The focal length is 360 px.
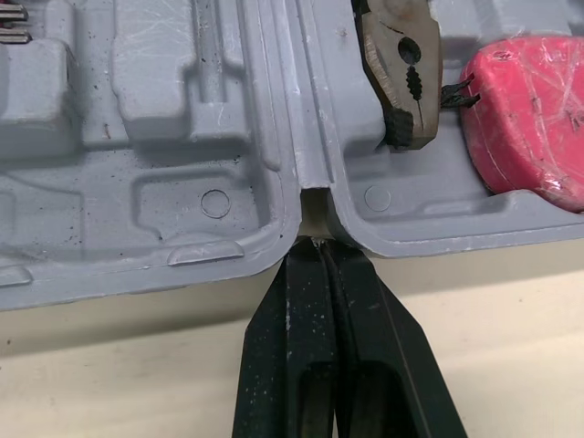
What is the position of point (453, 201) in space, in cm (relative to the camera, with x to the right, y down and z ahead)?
(4.9, -0.6, 10.8)

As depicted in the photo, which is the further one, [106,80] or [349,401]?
[106,80]

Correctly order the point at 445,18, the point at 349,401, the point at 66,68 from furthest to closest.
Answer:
the point at 445,18 > the point at 66,68 > the point at 349,401

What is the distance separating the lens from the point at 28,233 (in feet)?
0.287

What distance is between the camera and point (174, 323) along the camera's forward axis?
0.097 metres

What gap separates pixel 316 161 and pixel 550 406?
101 millimetres

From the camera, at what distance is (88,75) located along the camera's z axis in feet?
0.307

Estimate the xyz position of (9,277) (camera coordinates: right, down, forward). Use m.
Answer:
(-0.056, 0.011, 0.070)

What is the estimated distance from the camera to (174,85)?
0.088m

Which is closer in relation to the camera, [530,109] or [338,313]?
[338,313]

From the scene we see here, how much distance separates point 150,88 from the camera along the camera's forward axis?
8.7 cm

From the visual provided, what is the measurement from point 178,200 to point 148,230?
0.011m

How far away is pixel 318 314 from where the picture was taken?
64 millimetres

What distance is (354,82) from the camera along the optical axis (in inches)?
3.61

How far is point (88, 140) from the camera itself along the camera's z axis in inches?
3.61

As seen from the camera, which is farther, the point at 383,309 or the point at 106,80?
the point at 106,80

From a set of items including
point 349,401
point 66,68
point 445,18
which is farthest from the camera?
point 445,18

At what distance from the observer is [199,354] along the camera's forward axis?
0.095m

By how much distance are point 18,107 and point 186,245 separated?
0.165 feet

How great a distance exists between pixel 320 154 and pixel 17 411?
9.7 centimetres

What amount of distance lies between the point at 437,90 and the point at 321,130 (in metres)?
0.038

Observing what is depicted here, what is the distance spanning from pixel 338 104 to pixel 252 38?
0.092ft

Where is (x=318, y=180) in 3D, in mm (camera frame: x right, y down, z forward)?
(6, -10, 84)
